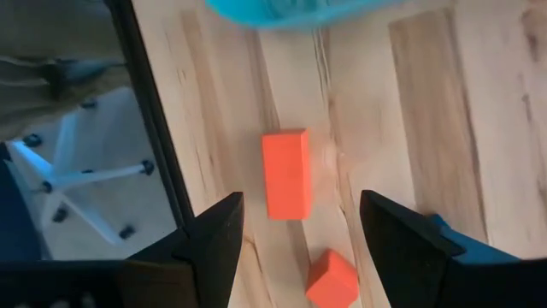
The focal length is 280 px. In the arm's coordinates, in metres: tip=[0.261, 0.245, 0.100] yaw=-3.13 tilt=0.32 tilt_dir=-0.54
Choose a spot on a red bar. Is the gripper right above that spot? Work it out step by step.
Red bar: pixel (286, 174)
Going straight down, the gripper lands at: (330, 153)
Offset right in the picture ≈ -0.023 m
Offset up in the picture ≈ -0.008 m
Picture right, in the arm's axes = (cos(yaw), sin(yaw)) = (cos(-3.13), sin(-3.13)) = (-1.000, -0.012)
Picture up, in the arm's axes = (-sin(yaw), cos(yaw)) = (0.012, -1.000)
Move = offset right · picture right + offset up · picture up = -0.023 · (-1.000, -0.012) + (-0.008) · (0.012, -1.000) = (0.023, 0.008) m
Goal = tip + move = (0.261, 0.245) + (0.023, 0.008) = (0.284, 0.253) m
Length of the move = √(0.023² + 0.008²) = 0.024 m
Lined up (within 0.02 m)? 0.024 ≥ 0.02, so no
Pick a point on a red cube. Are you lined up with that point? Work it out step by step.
Red cube: pixel (332, 278)
Going straight down, the gripper lands at: (330, 153)
Offset right in the picture ≈ 0.007 m
Offset up in the picture ≈ -0.087 m
Picture right, in the arm's axes = (cos(yaw), sin(yaw)) = (cos(-3.13), sin(-3.13)) = (-1.000, -0.012)
Picture up, in the arm's axes = (-sin(yaw), cos(yaw)) = (0.012, -1.000)
Move = offset right · picture right + offset up · picture up = 0.007 · (-1.000, -0.012) + (-0.087) · (0.012, -1.000) = (-0.008, 0.087) m
Goal = tip + move = (0.261, 0.245) + (-0.008, 0.087) = (0.253, 0.332) m
Length of the move = √((-0.008)² + 0.087²) = 0.087 m
Lined up (within 0.02 m)? 0.087 ≥ 0.02, so no
